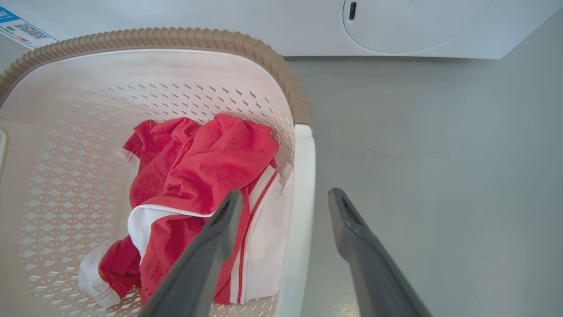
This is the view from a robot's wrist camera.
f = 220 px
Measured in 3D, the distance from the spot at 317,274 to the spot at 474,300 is 15.5 cm.
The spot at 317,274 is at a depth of 21.3 cm.
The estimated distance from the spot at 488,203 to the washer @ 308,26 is 26.1 cm.
